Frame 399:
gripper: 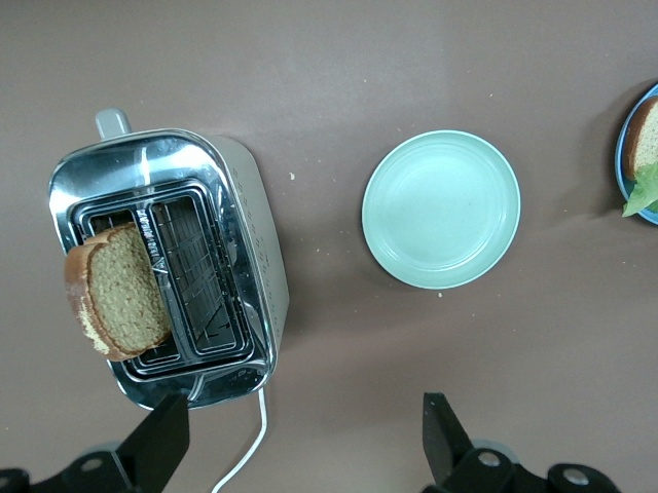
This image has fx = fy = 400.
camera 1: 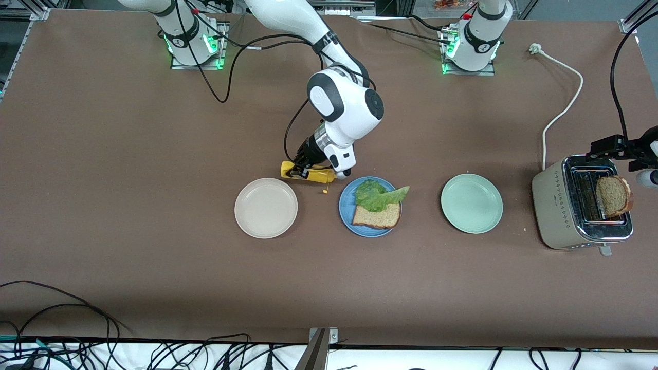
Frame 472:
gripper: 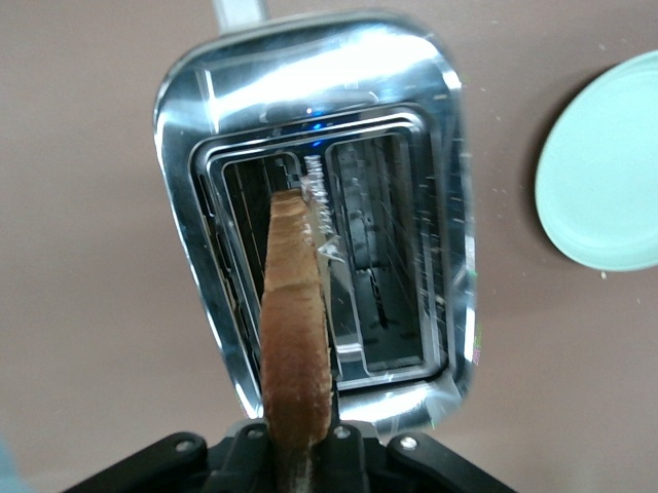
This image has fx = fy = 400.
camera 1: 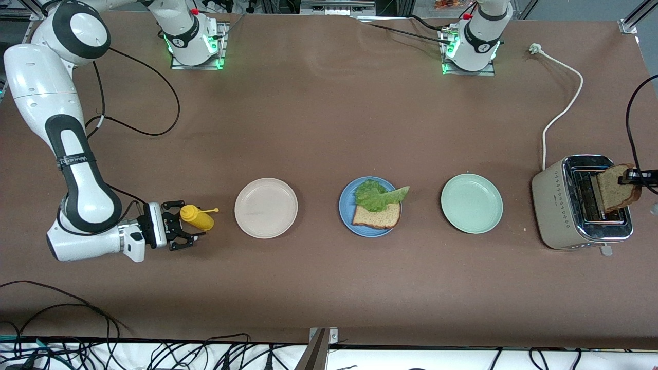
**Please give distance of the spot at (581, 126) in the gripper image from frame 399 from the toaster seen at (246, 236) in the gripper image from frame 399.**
44.5 centimetres.

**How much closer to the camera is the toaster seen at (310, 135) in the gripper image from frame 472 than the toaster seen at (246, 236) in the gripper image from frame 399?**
15.1 centimetres.

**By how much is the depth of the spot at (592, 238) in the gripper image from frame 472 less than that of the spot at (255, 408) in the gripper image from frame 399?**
17.8 centimetres.

